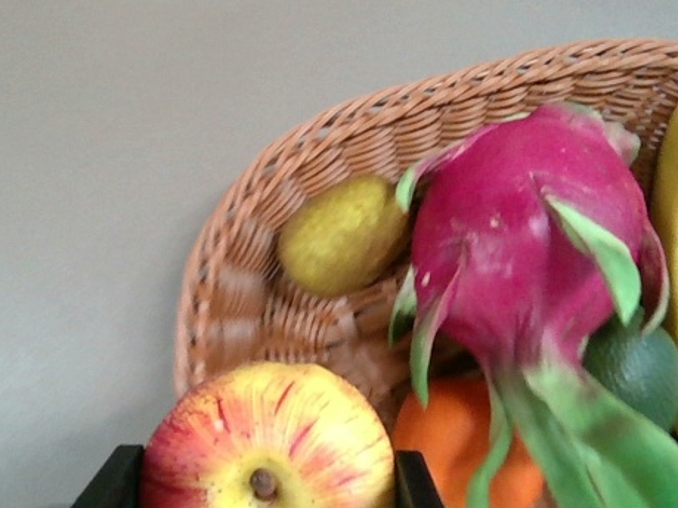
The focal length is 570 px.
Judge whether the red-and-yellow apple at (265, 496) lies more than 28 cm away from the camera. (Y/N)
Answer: N
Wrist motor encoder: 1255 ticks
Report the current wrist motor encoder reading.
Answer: 1255 ticks
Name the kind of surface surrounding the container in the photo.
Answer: A plain, light grey surface
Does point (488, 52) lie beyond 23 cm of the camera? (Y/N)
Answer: Y
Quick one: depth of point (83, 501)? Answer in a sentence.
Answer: Point (83, 501) sits 12.0 cm from the camera.
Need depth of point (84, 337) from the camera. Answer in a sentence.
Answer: The z-distance from the camera to point (84, 337) is 30.8 cm.
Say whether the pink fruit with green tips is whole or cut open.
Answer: The pink fruit is whole and uncut.
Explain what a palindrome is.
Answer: A palindrome is a word or phrase that reads the same forwards and backwards, such as "level".
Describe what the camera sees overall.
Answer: A woven basket holds several fruits, including a bright pink dragon fruit with green scales, a yellowish-green oval fruit and an orange one. A red and yellow apple is at the bottom of the view, between the dark tips of the gripper. The background is plain and grey.
